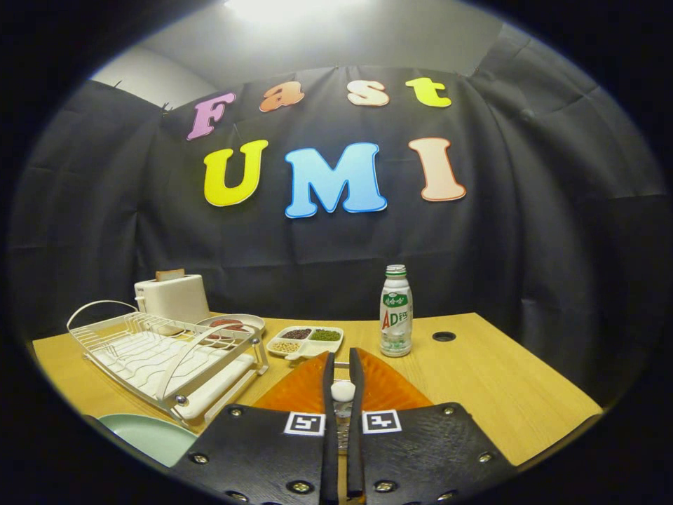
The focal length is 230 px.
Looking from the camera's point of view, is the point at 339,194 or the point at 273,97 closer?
the point at 339,194

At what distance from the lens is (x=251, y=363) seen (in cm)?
33.6

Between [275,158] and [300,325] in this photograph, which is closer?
[300,325]

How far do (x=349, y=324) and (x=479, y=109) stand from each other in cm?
115.1

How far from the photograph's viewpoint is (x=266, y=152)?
2.593 feet

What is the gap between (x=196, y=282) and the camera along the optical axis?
594mm

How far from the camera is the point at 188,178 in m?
0.819

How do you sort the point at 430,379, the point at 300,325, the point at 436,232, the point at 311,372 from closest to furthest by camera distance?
the point at 311,372, the point at 430,379, the point at 300,325, the point at 436,232

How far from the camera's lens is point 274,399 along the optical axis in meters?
0.078

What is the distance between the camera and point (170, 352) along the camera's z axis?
331mm

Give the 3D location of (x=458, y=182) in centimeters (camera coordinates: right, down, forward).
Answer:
(42.8, -29.1, 69.6)

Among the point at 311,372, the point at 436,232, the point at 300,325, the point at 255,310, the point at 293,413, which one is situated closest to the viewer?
the point at 293,413

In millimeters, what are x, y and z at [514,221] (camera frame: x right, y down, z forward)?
(631, -134, 631)

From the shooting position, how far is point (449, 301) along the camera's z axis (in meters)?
0.681

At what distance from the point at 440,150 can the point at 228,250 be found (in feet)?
2.920

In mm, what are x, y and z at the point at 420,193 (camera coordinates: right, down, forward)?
(279, -231, 714)

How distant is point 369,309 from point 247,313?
433mm

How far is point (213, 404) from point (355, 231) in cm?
65.4

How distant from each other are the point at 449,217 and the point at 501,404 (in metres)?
0.659

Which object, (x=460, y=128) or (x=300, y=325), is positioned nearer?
(x=300, y=325)

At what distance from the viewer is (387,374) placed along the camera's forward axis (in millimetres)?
100

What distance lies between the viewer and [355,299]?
724 mm

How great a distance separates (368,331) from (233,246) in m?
0.575
